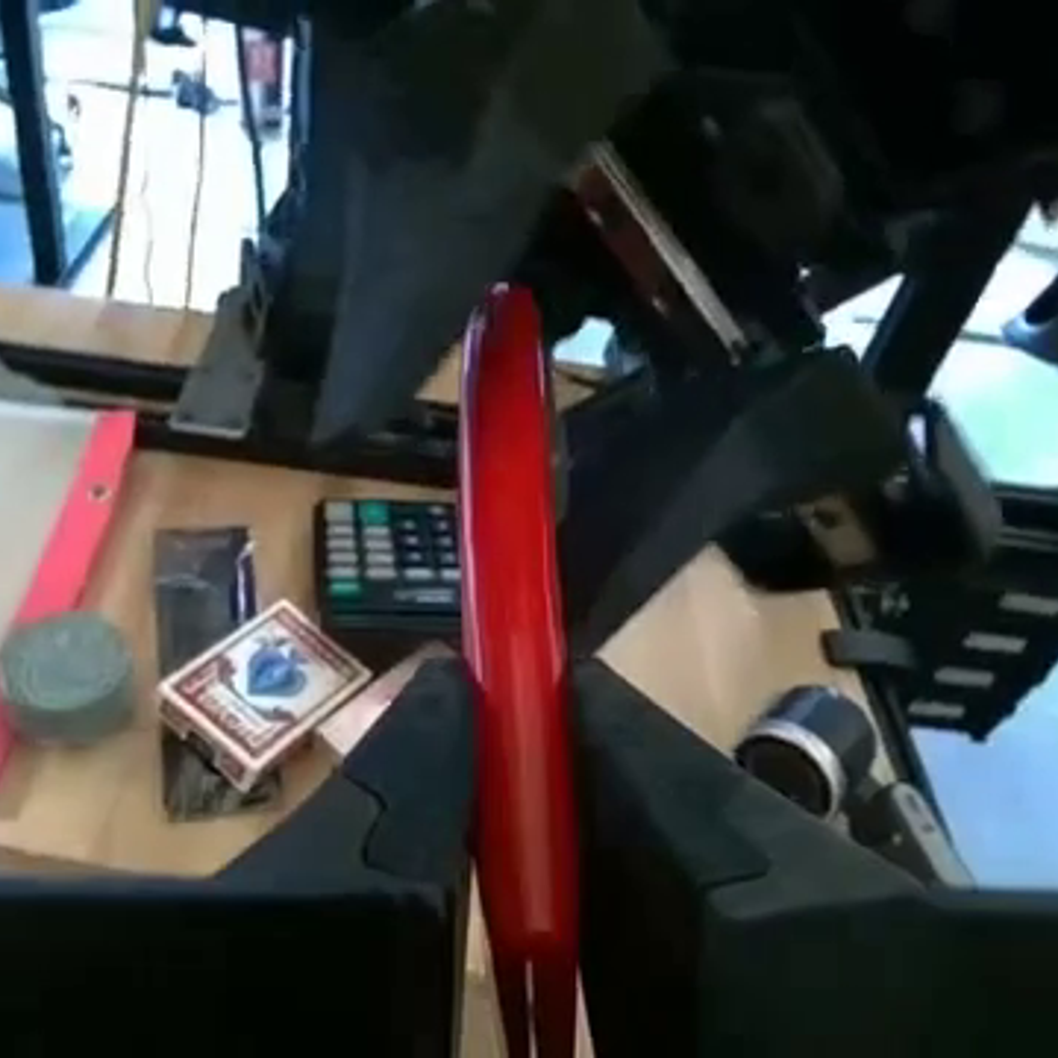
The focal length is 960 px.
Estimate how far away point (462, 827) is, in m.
0.071
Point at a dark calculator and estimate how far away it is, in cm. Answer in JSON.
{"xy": [392, 559], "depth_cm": 56.0}
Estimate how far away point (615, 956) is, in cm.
7.8
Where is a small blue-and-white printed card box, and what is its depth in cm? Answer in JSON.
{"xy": [260, 683], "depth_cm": 49.1}
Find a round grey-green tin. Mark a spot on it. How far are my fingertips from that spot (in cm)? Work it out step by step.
Where the fingertips would meet: at (511, 703), depth ≈ 11.0 cm
Round grey-green tin: at (72, 677), depth ≈ 46.2 cm
Ahead = object depth - fingertip depth = 46.2 - 11.0 = 35.2 cm
Right of the fingertips ≈ -18.1 cm
Down from the fingertips ≈ 4.9 cm
Straight-line distance = √(ahead² + right² + down²) = √(35.2² + (-18.1)² + 4.9²) = 39.9 cm
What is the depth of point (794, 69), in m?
0.167
